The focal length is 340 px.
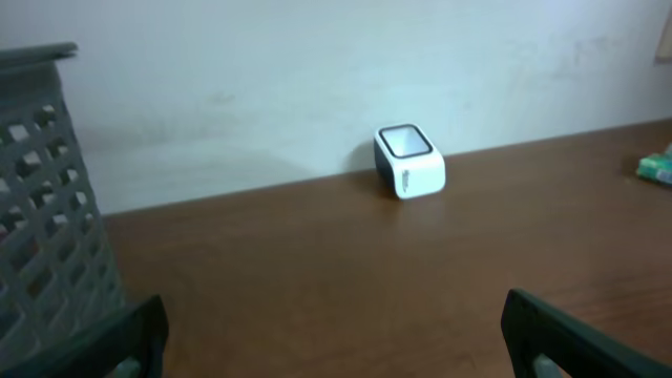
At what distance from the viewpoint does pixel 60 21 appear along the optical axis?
1.579 feet

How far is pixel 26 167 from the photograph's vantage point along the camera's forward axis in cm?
21.8

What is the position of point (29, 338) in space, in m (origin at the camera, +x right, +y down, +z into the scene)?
(-0.190, 0.091, 0.209)

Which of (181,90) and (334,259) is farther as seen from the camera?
(181,90)

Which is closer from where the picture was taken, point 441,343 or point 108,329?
point 108,329

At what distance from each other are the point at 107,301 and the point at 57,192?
119 mm

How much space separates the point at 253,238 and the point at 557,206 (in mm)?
460

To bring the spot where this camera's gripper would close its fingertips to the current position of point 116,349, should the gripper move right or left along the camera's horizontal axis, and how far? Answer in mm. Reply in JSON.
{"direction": "left", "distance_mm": 49}

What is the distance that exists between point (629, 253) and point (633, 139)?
44.0 centimetres

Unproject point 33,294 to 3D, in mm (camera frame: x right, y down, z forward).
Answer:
(-196, 67, 218)

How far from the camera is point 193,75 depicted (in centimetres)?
54.5

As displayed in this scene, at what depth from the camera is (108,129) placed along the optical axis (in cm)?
55.3

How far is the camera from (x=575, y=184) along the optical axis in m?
0.565

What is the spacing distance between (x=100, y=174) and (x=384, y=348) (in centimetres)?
54.9

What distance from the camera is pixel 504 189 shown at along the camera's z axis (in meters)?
0.568

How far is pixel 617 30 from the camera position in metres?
0.662

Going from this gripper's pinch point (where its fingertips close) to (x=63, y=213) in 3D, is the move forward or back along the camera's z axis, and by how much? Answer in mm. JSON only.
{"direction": "forward", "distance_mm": 154}

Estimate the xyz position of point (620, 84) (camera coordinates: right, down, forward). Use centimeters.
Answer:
(60.3, -22.6, 71.8)

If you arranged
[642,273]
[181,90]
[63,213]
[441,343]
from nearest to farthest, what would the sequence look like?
1. [63,213]
2. [441,343]
3. [642,273]
4. [181,90]

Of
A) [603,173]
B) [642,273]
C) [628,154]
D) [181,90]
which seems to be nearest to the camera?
[642,273]

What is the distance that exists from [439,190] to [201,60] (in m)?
0.440

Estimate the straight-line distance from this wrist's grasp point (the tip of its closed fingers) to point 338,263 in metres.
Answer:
0.351

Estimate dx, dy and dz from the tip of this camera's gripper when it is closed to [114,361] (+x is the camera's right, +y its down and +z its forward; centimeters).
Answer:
(-5.0, 0.5, -1.8)

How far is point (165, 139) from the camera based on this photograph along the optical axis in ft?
1.896

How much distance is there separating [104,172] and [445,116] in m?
0.630

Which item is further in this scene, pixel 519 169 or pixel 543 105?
pixel 543 105

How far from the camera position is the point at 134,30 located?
1.652 feet
